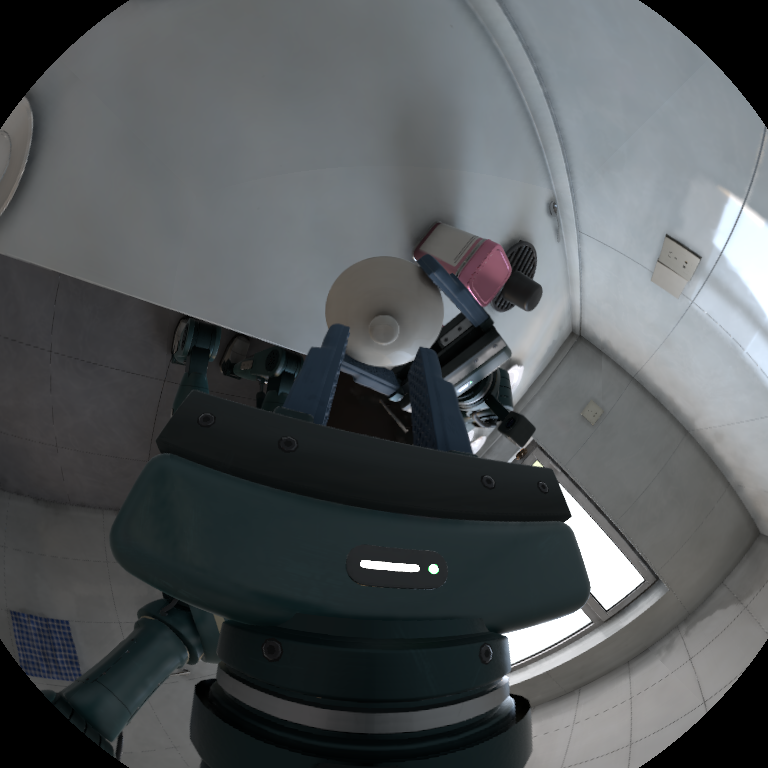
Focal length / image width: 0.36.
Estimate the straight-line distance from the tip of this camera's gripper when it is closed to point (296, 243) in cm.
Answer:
21.7

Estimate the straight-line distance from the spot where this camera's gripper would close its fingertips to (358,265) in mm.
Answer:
65

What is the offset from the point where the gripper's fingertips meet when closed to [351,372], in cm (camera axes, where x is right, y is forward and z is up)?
(-2.3, 6.3, -0.9)

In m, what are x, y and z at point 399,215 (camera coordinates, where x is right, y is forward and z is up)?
(0.021, 0.326, 0.227)

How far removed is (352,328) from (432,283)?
6.3 cm

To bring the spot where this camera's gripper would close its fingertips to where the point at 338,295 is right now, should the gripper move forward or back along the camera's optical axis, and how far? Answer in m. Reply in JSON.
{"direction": "forward", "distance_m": 0.030}

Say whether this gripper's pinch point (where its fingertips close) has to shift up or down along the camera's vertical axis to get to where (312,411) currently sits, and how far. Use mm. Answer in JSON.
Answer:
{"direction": "down", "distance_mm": 27}

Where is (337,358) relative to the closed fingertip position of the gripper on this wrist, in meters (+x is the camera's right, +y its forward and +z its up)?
(-0.018, -0.036, -0.007)

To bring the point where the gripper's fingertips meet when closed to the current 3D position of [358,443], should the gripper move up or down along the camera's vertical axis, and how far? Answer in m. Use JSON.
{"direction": "down", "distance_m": 0.032}

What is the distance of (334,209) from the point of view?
0.277 metres

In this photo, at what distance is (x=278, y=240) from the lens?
26.7cm

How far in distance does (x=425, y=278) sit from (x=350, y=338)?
68 mm

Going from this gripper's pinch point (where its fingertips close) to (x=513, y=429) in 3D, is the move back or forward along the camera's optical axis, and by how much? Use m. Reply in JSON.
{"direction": "forward", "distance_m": 0.070}

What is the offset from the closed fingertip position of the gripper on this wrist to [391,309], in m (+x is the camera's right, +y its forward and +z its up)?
(0.007, 0.027, 0.031)

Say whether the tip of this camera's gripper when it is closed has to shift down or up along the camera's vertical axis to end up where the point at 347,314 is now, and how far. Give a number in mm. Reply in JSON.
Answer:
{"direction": "up", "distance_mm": 30}

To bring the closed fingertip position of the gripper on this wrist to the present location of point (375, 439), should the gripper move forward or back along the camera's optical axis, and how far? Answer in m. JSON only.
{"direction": "back", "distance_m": 0.084}

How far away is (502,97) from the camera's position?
0.241 m

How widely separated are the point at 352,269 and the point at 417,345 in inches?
2.82

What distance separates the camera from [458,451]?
0.089 meters

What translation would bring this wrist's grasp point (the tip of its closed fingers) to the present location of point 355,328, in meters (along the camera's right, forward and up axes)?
(-0.018, 0.037, 0.021)
